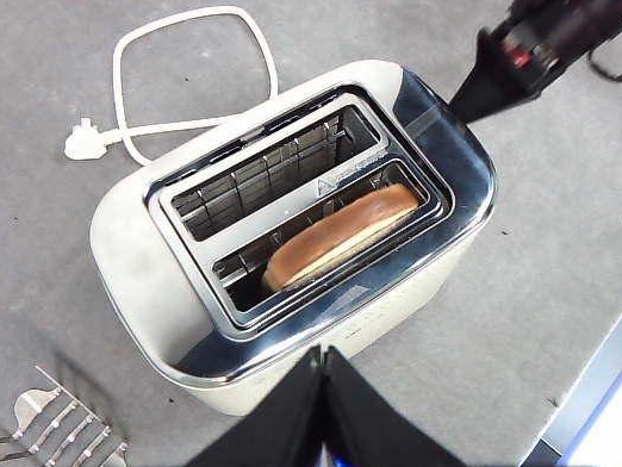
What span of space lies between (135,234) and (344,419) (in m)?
0.27

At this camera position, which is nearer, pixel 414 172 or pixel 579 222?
pixel 414 172

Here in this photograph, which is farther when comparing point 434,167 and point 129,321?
point 434,167

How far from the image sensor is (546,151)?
0.57 m

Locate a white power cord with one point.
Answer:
(118, 78)

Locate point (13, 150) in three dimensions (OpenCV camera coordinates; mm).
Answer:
(-305, -85, 568)

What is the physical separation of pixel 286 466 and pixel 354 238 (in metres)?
0.23

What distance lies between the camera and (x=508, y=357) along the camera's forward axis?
0.48 metres

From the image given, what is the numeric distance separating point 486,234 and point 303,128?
0.25m

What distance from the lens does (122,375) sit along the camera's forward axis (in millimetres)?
474

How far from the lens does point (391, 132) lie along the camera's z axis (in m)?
0.37

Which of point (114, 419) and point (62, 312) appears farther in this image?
point (62, 312)

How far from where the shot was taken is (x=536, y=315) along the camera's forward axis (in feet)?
1.63

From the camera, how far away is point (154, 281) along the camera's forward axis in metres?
0.32

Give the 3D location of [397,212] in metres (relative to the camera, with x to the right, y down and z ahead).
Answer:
(0.050, -0.012, 0.310)

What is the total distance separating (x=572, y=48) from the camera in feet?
1.26

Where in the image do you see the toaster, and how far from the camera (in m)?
[291, 223], 0.348 m

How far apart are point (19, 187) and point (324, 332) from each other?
396 millimetres

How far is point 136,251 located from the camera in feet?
1.07
